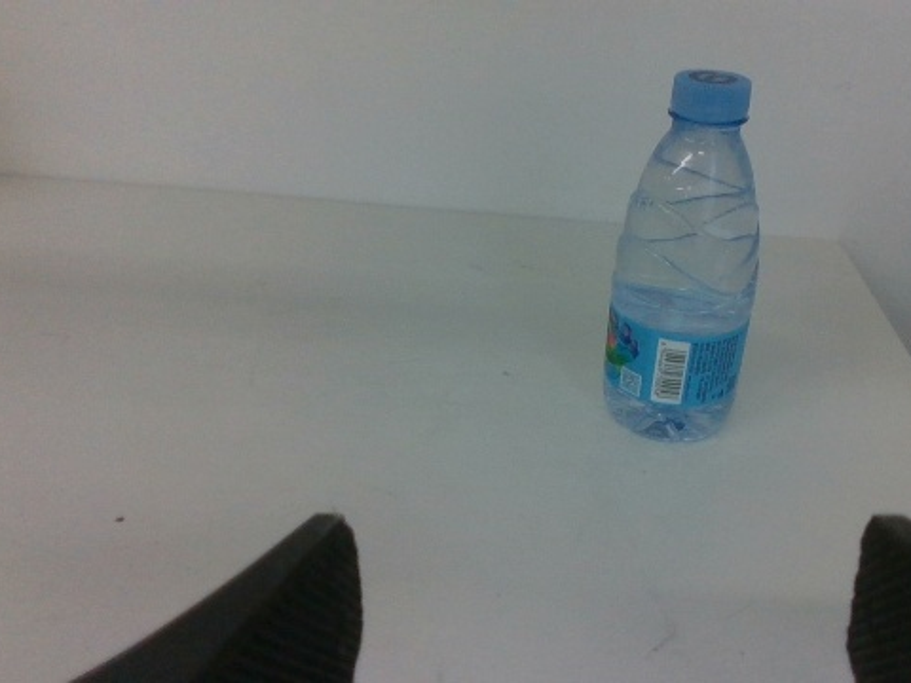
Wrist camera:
Going from the top of the image toward the bottom, which do you get to later: the bottle seen at (687, 243) or the blue cap seen at (712, 92)?
A) the blue cap
B) the bottle
B
Sliding the bottle seen at (687, 243) straight sideways out of the frame, which way is the longer trip, left or right?
A) left
B) right
A
